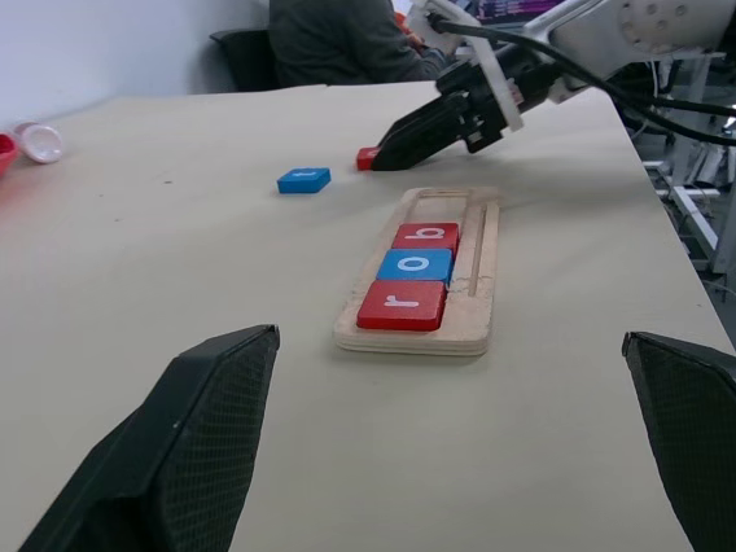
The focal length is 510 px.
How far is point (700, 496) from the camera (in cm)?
7.6
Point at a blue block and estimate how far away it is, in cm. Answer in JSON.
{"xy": [419, 264], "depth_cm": 23.2}
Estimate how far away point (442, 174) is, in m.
0.360
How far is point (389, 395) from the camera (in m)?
0.178
